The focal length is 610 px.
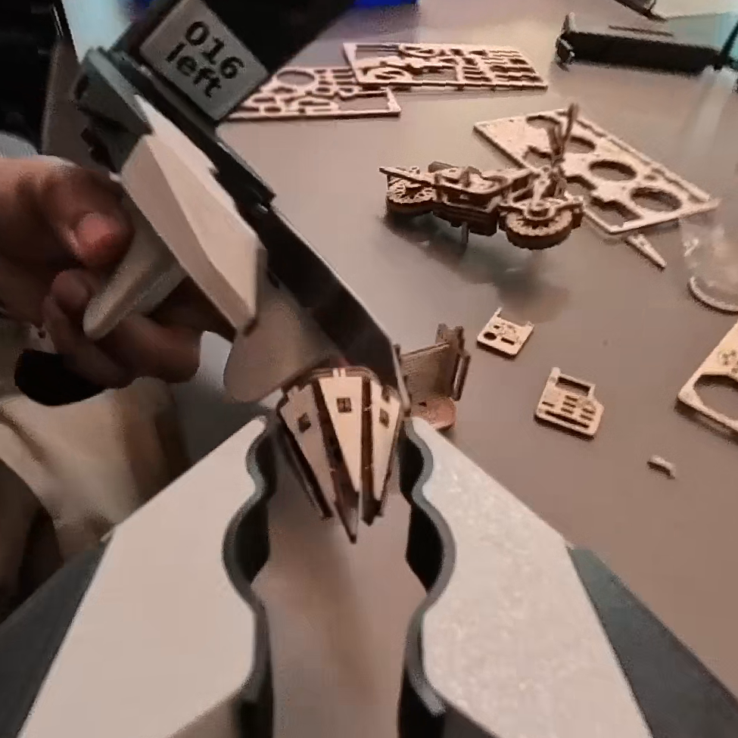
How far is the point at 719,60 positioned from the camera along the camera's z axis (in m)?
0.625

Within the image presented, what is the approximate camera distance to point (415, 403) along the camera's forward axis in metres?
0.277

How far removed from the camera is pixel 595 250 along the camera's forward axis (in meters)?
0.400

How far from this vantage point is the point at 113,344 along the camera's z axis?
0.233 meters

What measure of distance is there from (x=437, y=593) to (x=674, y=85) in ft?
2.104

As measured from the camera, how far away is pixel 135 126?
173 mm

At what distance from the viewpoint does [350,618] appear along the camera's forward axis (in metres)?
0.207

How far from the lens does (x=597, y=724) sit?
6.3 cm

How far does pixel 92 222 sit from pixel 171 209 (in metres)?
0.054

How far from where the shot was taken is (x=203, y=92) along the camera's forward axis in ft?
0.869

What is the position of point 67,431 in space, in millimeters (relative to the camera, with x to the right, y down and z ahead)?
(-183, 41, 357)

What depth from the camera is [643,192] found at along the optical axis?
452 mm

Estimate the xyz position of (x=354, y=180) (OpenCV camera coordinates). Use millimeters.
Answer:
(-12, -120, 442)

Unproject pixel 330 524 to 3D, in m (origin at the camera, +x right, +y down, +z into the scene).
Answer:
(-0.016, 0.065, 0.236)
